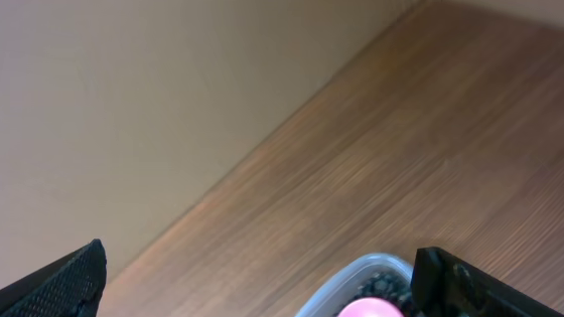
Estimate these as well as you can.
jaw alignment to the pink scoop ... right: 11.8 cm, then down: 22.5 cm
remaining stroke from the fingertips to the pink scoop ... 16.4 cm
